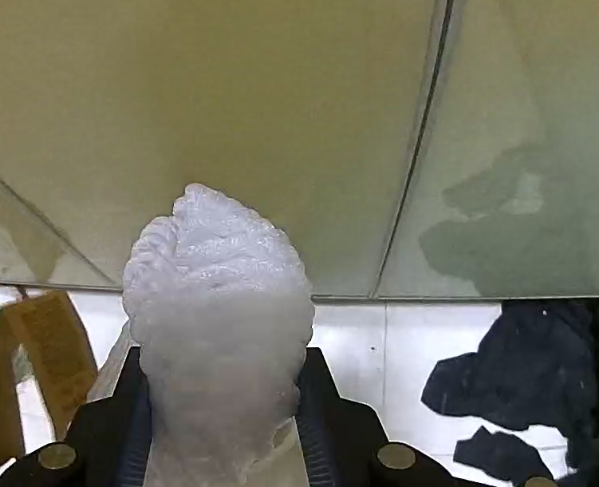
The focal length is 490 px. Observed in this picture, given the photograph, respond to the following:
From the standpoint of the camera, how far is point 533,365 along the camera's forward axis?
60.4 cm

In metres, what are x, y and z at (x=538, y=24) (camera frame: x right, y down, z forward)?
(0.106, -0.091, 0.178)

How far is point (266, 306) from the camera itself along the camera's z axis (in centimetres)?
11.6

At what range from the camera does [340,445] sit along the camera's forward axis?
81mm

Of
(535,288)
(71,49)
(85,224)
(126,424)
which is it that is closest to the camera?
(126,424)

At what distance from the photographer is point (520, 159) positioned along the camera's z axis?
277 mm

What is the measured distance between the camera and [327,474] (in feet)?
0.252

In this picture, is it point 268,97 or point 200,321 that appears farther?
point 268,97

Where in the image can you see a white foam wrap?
(218, 291)

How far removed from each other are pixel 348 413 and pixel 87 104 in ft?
0.723

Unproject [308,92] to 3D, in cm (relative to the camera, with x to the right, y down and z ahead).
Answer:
(0.6, -7.3, 23.2)

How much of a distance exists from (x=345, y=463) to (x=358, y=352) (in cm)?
58.1

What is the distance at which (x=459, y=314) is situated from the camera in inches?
25.46

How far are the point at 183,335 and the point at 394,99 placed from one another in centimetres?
17.2

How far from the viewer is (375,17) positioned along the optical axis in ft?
0.605

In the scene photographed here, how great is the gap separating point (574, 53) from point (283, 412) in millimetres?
198

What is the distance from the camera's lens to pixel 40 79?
0.705 feet

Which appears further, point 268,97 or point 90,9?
point 268,97
